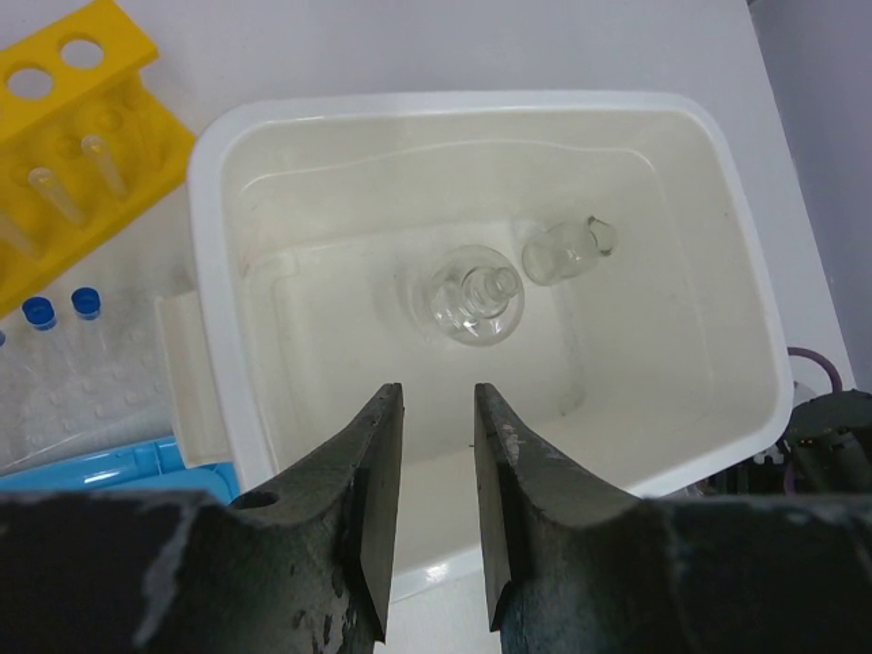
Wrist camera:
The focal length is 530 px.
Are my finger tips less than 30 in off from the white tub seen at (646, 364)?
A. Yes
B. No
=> A
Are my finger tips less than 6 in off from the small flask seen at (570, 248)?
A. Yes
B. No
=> B
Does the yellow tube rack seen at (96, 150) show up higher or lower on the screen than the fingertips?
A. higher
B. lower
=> A
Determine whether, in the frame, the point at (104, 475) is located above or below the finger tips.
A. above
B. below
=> B
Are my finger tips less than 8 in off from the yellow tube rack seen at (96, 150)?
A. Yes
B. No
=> B
